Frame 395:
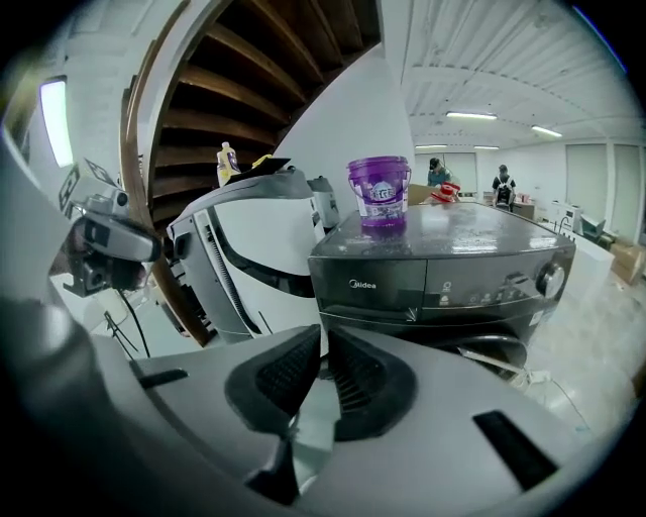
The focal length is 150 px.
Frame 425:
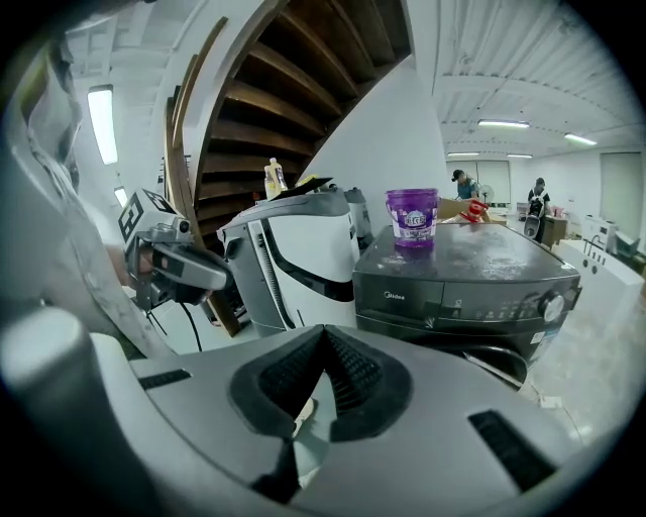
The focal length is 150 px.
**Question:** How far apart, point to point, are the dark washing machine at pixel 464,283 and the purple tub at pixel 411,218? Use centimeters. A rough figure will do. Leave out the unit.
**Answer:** 25

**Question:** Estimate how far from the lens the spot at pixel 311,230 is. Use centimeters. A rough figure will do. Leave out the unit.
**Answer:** 58

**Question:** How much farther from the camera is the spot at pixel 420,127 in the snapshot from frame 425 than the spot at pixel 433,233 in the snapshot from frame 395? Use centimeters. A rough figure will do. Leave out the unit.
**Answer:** 89

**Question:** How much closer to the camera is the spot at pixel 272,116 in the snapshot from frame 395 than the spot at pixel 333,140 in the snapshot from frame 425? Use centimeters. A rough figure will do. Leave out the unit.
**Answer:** 43

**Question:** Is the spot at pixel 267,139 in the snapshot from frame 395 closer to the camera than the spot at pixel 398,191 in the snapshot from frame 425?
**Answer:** No

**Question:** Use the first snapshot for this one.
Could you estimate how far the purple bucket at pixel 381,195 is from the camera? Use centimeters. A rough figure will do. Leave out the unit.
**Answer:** 36

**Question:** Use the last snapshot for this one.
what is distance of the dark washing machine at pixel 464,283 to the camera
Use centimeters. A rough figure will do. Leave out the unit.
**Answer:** 24

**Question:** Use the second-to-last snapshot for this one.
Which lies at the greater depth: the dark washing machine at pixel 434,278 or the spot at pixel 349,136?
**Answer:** spot at pixel 349,136

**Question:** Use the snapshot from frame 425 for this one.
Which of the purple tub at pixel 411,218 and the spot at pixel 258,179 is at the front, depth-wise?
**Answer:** purple tub at pixel 411,218

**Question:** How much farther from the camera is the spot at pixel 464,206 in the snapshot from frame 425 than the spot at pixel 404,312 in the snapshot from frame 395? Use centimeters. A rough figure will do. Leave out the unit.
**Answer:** 71

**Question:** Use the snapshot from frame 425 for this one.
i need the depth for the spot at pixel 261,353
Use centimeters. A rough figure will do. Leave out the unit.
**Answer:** 6

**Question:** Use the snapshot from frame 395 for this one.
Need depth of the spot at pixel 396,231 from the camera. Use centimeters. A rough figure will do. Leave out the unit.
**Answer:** 34

